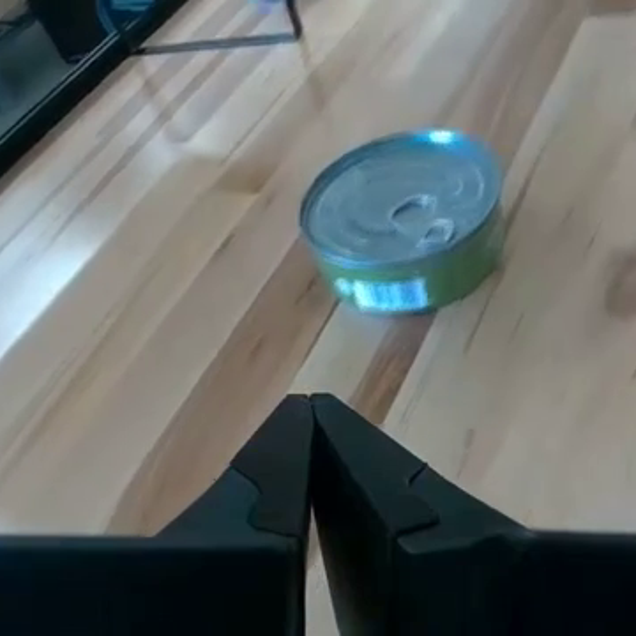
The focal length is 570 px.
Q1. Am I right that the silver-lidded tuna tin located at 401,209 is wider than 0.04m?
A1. Yep

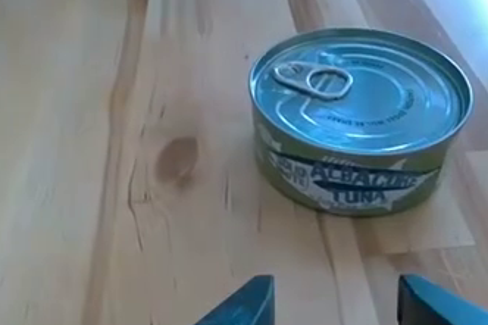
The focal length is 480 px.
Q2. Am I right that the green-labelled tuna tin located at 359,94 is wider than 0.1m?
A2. Nope

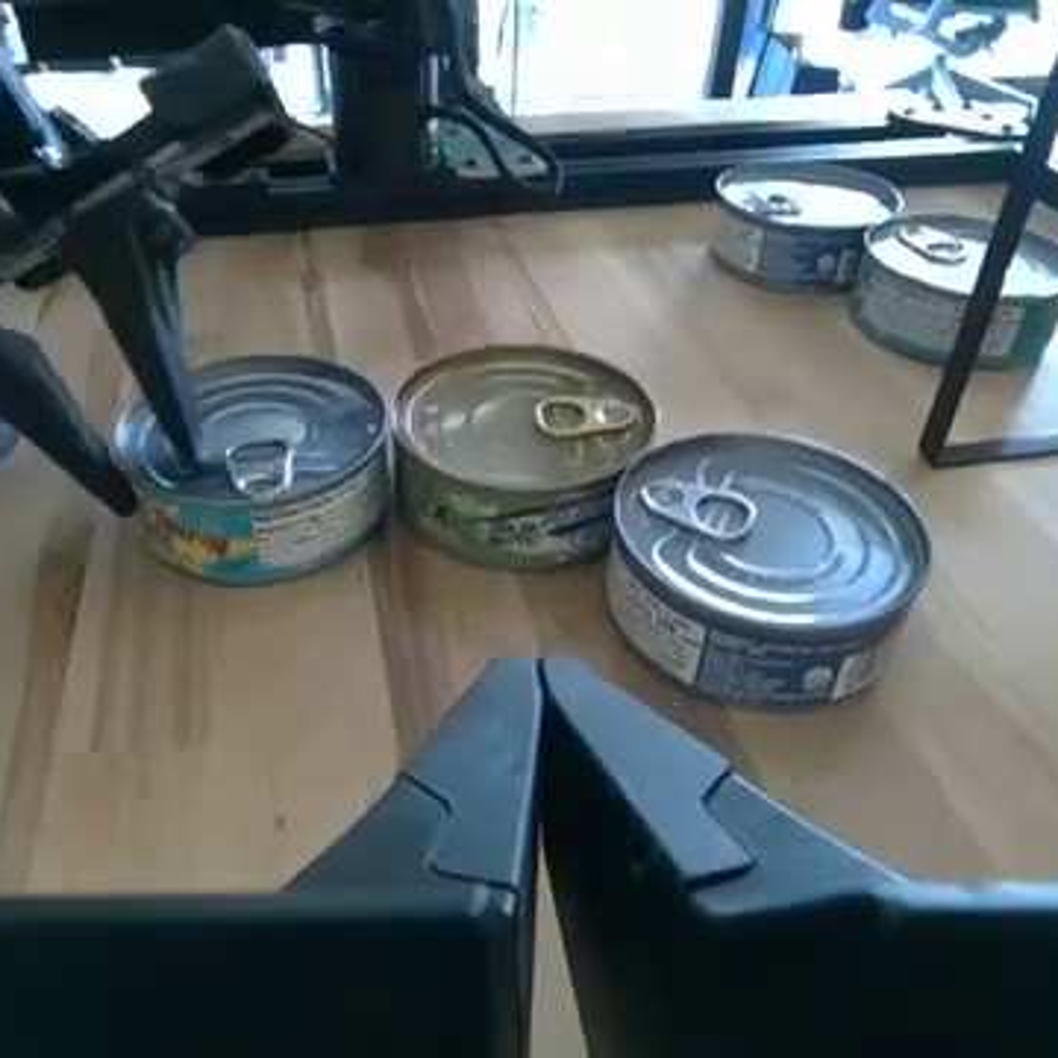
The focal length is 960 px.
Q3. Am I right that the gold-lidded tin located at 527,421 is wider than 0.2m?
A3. Nope

